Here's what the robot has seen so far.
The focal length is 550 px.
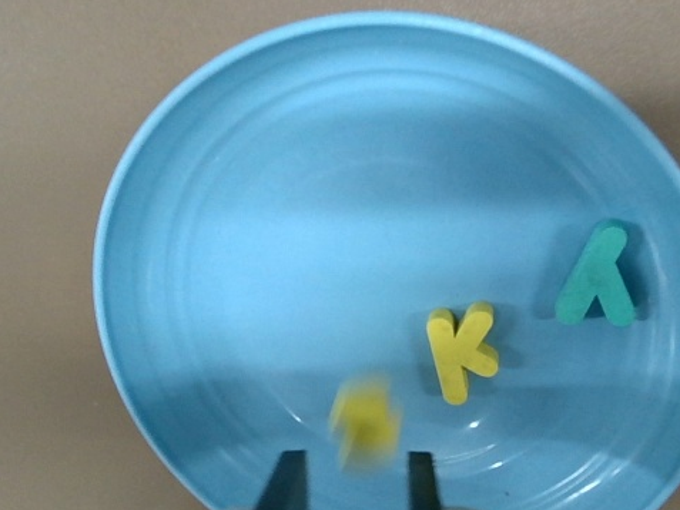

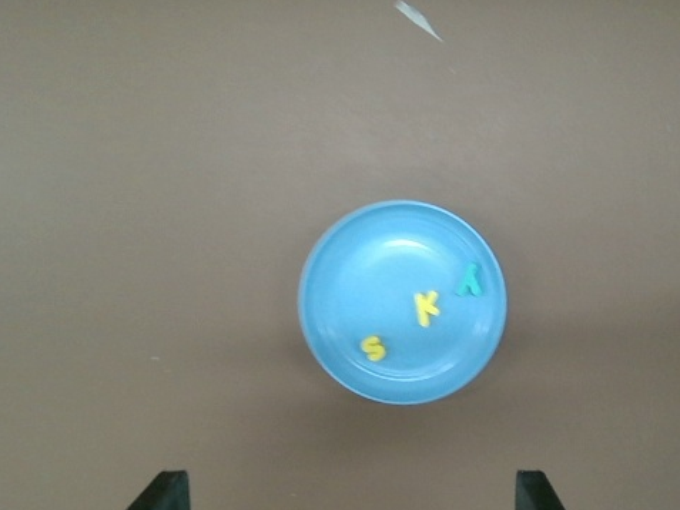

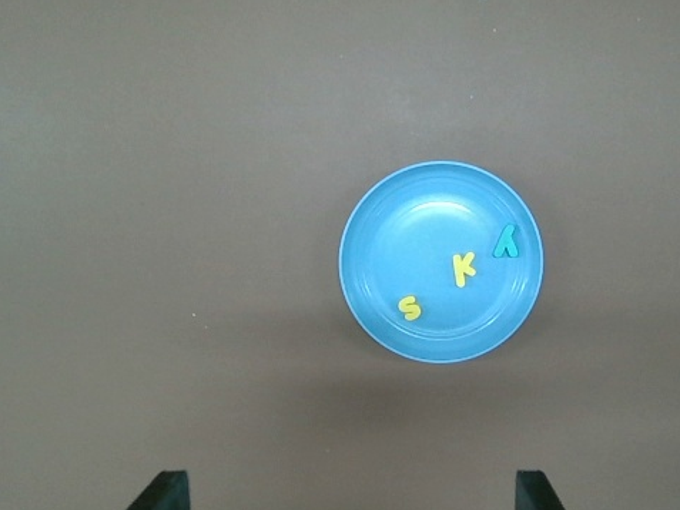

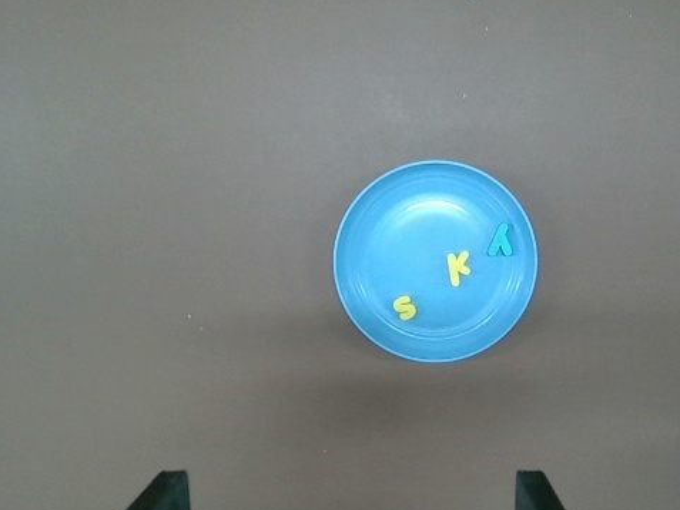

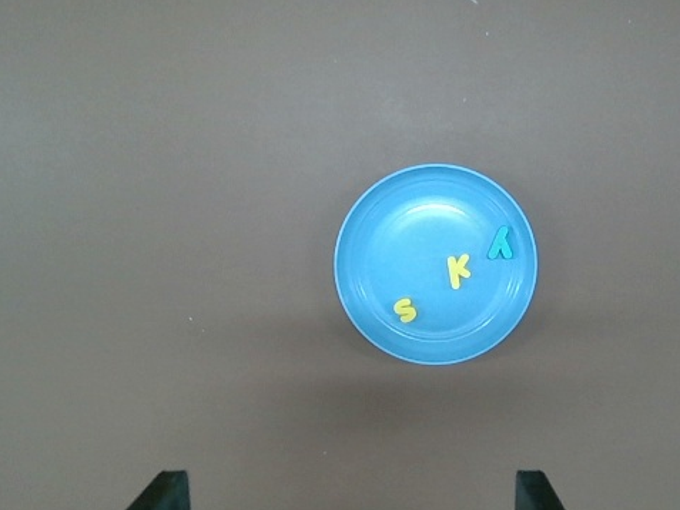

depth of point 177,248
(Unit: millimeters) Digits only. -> 589
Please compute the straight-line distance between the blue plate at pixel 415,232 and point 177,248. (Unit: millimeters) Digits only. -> 246
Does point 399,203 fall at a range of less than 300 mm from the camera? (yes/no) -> No
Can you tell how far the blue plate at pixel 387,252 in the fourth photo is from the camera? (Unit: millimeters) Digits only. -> 552
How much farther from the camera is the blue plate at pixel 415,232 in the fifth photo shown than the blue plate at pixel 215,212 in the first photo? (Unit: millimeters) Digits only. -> 364
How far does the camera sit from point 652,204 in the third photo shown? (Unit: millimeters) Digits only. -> 521
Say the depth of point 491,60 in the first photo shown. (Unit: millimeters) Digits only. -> 140
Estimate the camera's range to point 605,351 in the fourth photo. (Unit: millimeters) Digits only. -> 540
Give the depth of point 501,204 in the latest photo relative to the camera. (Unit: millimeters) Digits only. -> 525
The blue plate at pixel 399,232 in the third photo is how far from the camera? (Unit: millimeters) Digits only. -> 548
